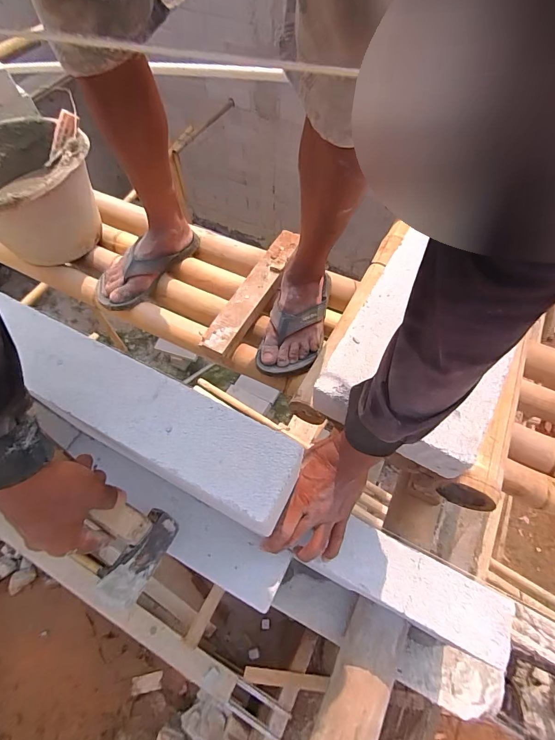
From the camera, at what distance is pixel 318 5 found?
288 millimetres

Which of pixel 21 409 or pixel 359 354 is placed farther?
pixel 359 354

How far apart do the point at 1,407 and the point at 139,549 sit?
0.234m

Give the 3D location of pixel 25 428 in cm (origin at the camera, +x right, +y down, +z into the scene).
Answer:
(-19.2, 4.4, 28.7)

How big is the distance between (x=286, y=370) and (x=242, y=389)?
0.093 metres

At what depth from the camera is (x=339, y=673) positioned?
527 millimetres

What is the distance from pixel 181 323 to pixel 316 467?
16.99 inches

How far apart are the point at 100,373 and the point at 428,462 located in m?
0.382

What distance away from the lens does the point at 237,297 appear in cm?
69.2

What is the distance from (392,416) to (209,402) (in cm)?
17.4

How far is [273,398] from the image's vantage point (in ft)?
2.164

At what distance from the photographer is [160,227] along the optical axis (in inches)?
28.09

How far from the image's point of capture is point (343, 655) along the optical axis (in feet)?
1.771

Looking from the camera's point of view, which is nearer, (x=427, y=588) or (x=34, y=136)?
(x=427, y=588)

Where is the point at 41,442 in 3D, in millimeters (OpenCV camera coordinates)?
(-189, 58, 303)

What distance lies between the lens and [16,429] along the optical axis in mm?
277

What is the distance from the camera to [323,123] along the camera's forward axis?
1.189 feet

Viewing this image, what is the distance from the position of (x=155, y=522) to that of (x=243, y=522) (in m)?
0.111

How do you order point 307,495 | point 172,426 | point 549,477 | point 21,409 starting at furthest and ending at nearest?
1. point 549,477
2. point 307,495
3. point 172,426
4. point 21,409

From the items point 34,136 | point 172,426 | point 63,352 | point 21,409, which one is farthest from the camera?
point 34,136

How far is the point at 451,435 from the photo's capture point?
1.365ft

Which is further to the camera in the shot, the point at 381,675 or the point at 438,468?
the point at 381,675

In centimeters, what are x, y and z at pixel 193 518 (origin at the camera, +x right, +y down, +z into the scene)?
(-11.0, 19.5, 49.4)
